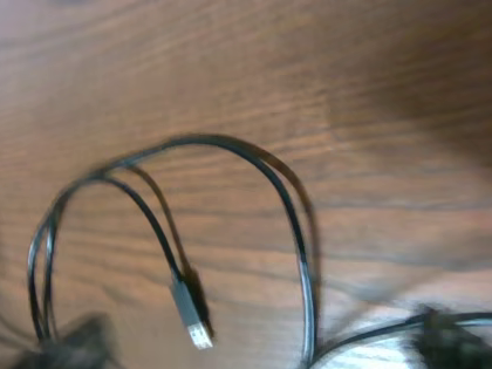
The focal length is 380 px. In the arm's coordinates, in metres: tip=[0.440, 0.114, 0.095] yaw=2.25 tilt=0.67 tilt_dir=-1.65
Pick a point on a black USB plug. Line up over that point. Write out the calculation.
Black USB plug: at (186, 291)
Where the gripper would land: (358, 284)
Gap right in the image ≈ -0.100 m
Gap up in the image ≈ -0.013 m
Image right, in the arm's axes = (cos(yaw), sin(yaw)) = (cos(2.25), sin(2.25)) = (-0.628, 0.778)
Image up, in the arm's axes = (-sin(yaw), cos(yaw)) = (-0.778, -0.628)
Move = gap right × image right + gap up × image up = -0.100 × (-0.628, 0.778) + (-0.013) × (-0.778, -0.628) = (0.073, -0.070) m
New position = tip + move = (0.440, 0.114) + (0.073, -0.070) = (0.513, 0.044) m
Length of the move = √(0.073² + (-0.070)²) = 0.101 m
Lined up already (within 0.02 m)? 0.101 ≥ 0.02, so no
